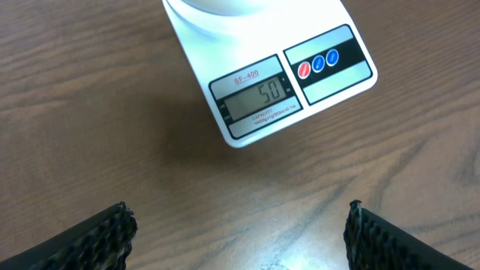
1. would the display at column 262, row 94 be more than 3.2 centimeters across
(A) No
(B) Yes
A
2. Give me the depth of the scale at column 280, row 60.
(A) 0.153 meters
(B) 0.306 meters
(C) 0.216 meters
C
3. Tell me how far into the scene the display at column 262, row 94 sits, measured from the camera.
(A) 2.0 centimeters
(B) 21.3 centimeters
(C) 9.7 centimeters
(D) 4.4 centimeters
B
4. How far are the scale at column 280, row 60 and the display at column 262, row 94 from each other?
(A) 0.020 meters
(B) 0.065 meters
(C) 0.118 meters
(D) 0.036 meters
D
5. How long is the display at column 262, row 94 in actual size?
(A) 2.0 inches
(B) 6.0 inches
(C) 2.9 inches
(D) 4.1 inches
A
